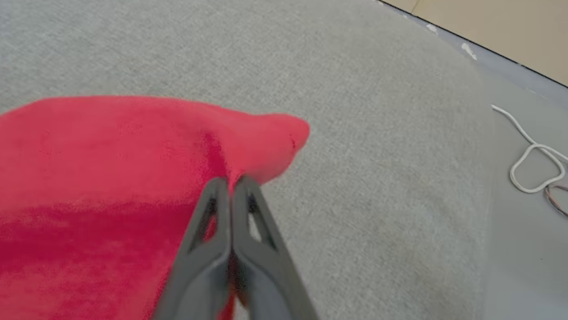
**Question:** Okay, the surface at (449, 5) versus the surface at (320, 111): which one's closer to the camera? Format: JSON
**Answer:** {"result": "surface at (320, 111)"}

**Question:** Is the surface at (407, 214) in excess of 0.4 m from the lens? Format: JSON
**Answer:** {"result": false}

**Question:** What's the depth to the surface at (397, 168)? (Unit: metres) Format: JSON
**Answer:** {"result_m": 0.235}

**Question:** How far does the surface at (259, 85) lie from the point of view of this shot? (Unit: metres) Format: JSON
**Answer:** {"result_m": 0.226}

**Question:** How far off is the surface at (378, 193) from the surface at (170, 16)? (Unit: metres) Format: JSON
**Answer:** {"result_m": 0.159}

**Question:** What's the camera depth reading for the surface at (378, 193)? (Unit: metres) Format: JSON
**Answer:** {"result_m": 0.215}

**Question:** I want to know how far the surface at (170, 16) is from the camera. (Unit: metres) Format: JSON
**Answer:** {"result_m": 0.239}

